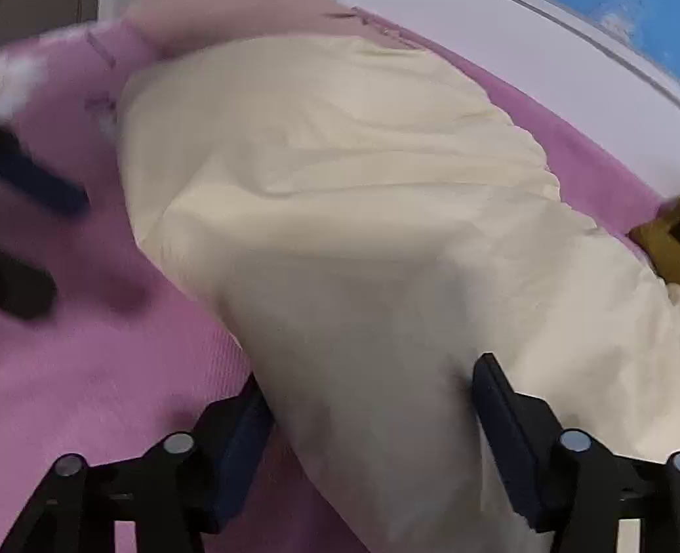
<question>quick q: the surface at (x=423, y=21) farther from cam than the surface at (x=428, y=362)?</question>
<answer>Yep.</answer>
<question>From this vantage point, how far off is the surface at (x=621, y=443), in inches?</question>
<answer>4.1</answer>
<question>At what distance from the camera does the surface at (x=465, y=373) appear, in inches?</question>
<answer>4.3</answer>
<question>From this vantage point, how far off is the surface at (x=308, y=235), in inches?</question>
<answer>5.6</answer>
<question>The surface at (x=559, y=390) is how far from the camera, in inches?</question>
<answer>4.5</answer>
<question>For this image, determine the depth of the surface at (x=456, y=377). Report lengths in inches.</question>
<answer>4.3</answer>
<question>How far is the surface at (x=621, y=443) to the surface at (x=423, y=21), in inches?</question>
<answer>19.0</answer>
